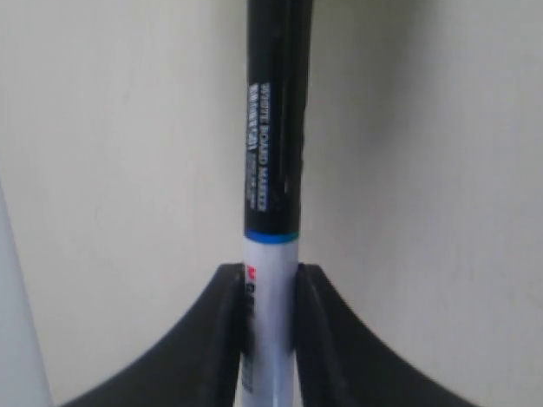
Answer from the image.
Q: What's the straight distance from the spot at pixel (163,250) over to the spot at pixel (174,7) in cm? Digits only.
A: 10.8
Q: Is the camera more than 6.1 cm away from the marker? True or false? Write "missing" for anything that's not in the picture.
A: true
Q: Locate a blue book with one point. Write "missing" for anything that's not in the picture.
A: missing
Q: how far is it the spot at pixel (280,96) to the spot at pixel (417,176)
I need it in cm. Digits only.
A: 6.6
